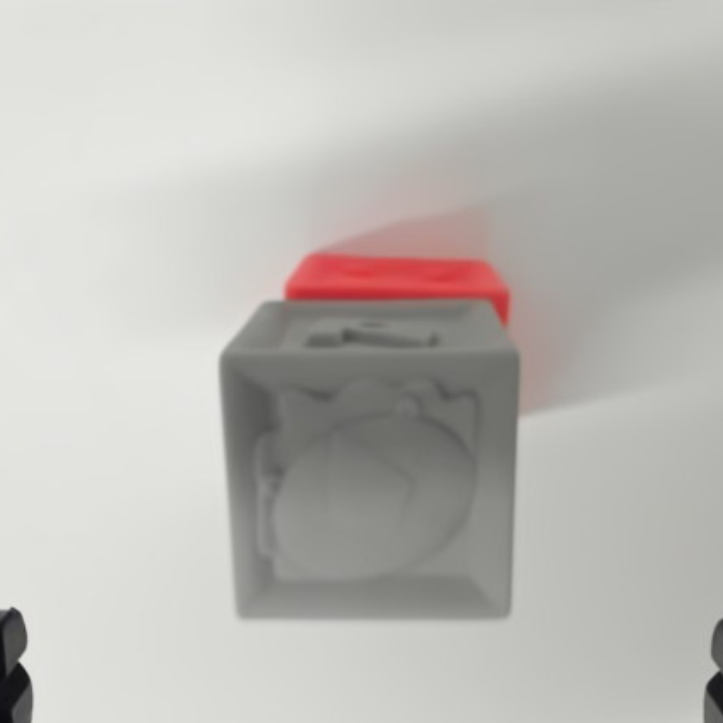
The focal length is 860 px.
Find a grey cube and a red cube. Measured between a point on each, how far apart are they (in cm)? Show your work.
Grey cube: pixel (370, 408), depth ≈ 16.1 cm
Red cube: pixel (323, 275), depth ≈ 23.0 cm
Gap across the image ≈ 3.8 cm
Depth gap = 23.0 − 16.1 = 6.9 cm
Straight-line distance = √(gap across the image² + depth gap²) = √(3.8² + 6.9²) = 7.9 cm
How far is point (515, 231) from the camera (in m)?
0.254
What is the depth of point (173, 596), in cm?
29.0
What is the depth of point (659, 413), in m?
0.269
